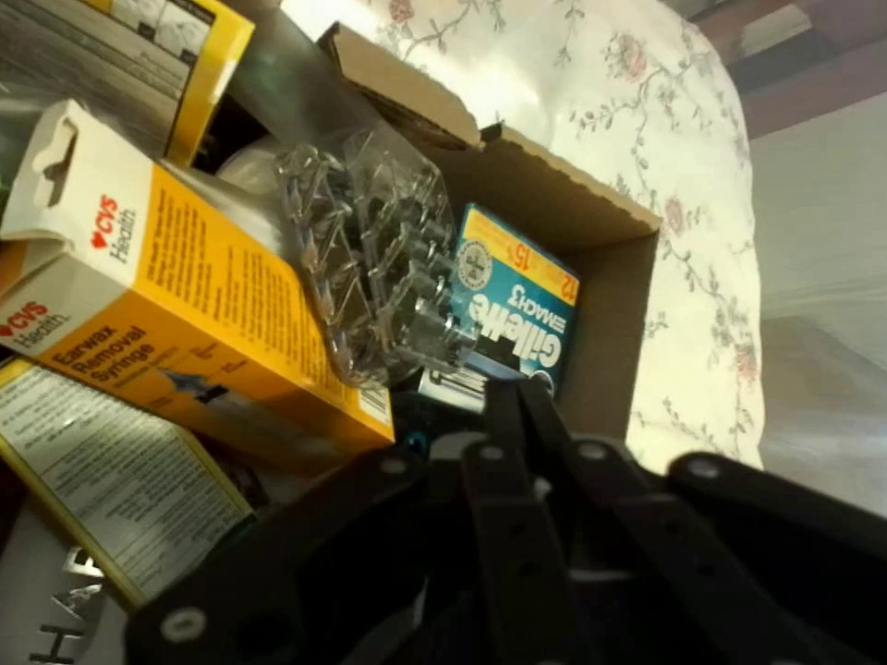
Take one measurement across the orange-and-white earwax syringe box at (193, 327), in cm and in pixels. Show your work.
Physical span ~ 6.0 cm
Edge pixels: (154, 413), (239, 229)
Span in the image = sqrt((239 - 154)**2 + (413 - 229)**2) = 203 px
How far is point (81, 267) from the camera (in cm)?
14.9
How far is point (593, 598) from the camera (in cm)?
9.2
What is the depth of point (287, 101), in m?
0.231
